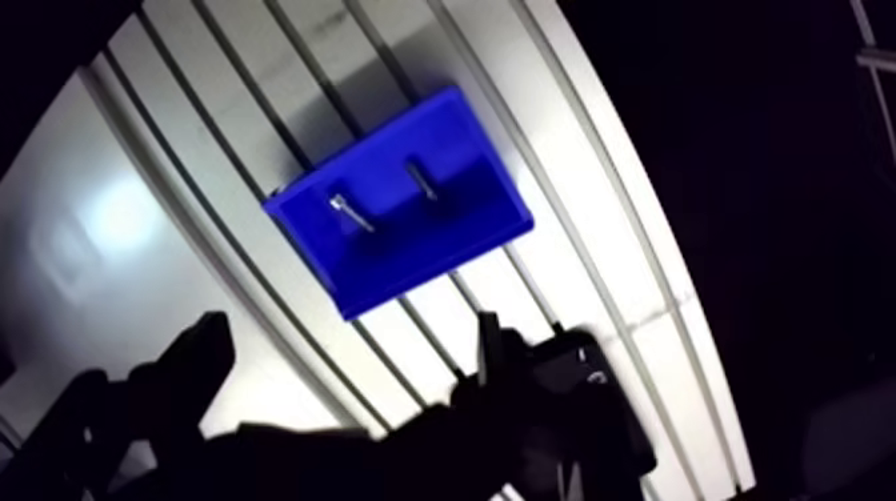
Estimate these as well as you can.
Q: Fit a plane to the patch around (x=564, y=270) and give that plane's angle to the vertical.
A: ~90 degrees
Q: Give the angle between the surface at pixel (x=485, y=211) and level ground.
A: ~80 degrees
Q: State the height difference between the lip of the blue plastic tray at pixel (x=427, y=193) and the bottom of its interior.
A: ~2.8 inches
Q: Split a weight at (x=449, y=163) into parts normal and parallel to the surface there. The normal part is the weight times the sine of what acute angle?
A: ~90 degrees
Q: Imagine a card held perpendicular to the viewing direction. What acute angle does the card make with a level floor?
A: ~24 degrees
